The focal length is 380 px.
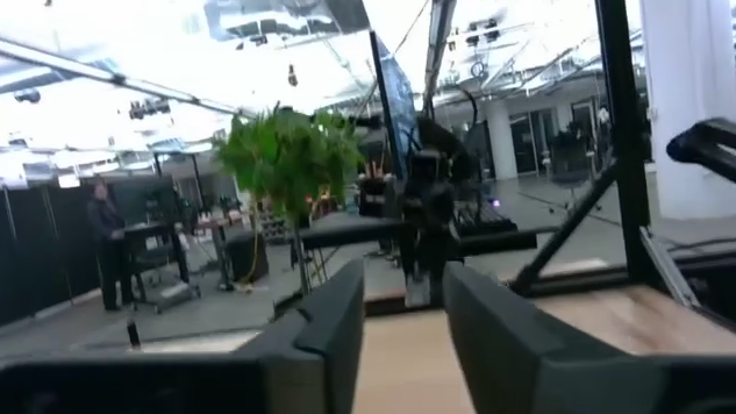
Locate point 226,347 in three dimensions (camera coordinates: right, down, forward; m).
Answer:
(-0.115, 0.113, 0.303)

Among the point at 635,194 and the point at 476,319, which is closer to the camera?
the point at 476,319

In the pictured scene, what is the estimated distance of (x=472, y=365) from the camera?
84mm

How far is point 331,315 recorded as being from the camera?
0.232 feet

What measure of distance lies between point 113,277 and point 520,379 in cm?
457.8

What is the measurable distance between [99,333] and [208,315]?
2.984 ft

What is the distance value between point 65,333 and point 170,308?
0.829 m

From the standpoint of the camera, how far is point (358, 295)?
83 mm

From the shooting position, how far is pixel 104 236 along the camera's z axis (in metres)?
3.782

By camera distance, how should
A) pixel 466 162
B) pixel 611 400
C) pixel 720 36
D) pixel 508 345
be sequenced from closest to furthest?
1. pixel 611 400
2. pixel 508 345
3. pixel 466 162
4. pixel 720 36

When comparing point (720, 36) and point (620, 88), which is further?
point (720, 36)

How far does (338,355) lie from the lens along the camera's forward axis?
2.56 inches

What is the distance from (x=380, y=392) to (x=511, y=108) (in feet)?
14.122

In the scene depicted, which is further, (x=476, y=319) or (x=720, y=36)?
(x=720, y=36)

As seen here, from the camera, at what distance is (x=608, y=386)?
0.142 ft

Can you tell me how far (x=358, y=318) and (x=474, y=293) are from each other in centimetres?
2.6

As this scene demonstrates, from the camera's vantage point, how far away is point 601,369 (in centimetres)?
4.5

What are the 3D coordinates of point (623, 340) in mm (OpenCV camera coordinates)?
(320, 167, 462)

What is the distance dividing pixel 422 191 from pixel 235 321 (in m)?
2.642

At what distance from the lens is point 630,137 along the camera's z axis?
66.3cm

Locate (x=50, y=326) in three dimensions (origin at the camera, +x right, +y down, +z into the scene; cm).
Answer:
(-285.3, 107.2, 336.1)

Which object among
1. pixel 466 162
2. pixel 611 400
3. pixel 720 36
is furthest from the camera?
pixel 720 36

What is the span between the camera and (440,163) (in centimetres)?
56.2
